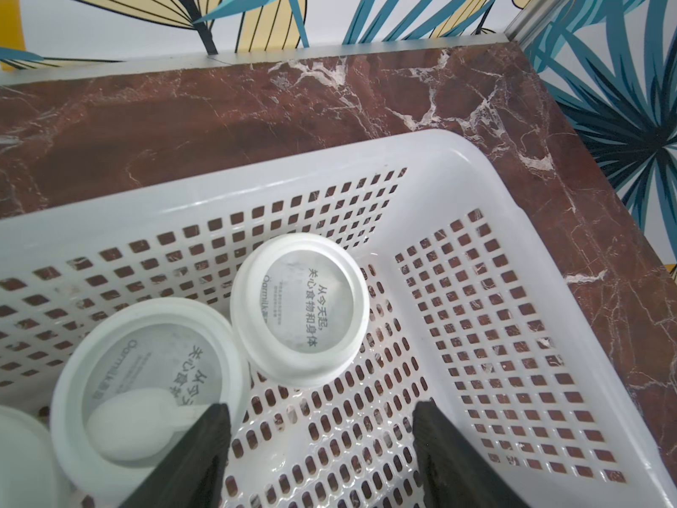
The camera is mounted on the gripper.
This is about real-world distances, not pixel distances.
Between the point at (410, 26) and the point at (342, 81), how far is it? About 17.2 cm
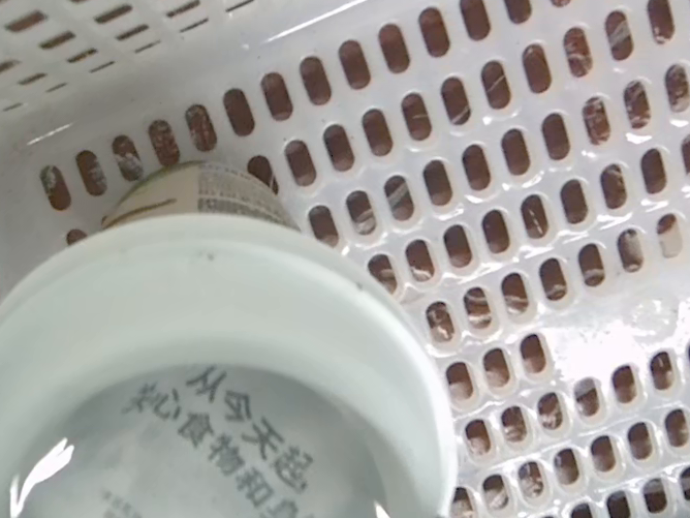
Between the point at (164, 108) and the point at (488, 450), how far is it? About 11.7 cm
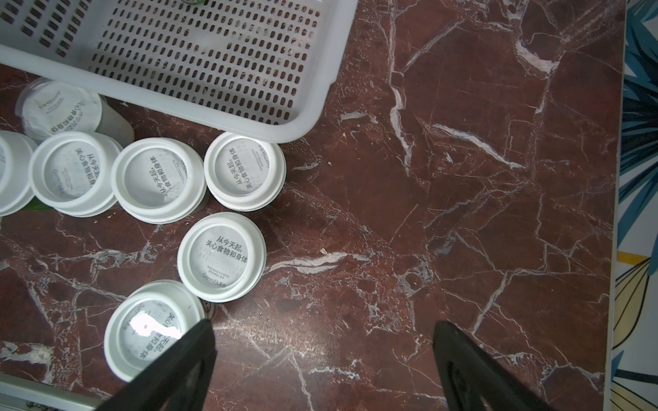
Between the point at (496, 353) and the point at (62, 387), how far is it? About 47.6 cm
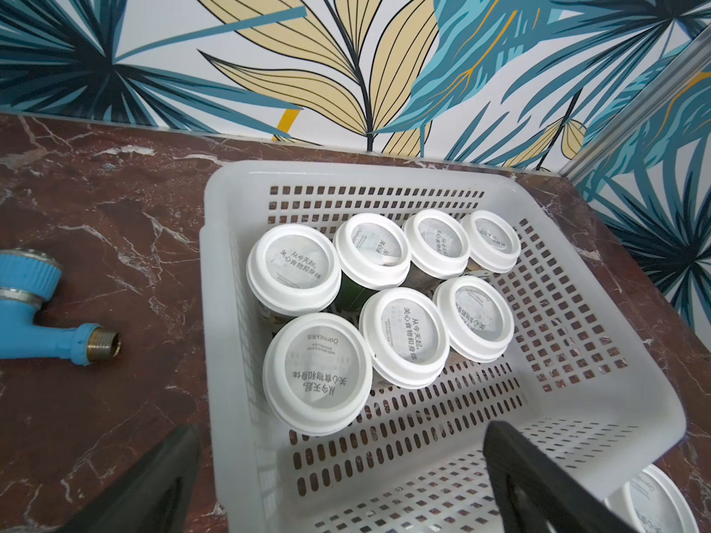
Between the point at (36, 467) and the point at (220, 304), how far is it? About 15.9 cm
